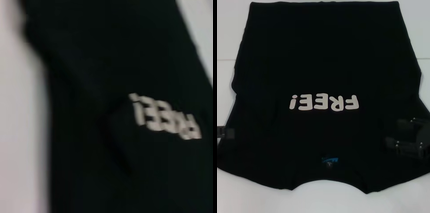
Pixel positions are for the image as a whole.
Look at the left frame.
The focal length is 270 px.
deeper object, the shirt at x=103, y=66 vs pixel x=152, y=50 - Pixel x=152, y=50.
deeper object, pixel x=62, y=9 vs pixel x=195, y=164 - Pixel x=195, y=164.
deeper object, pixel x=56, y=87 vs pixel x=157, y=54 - Pixel x=157, y=54.
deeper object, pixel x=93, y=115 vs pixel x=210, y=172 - Pixel x=210, y=172.
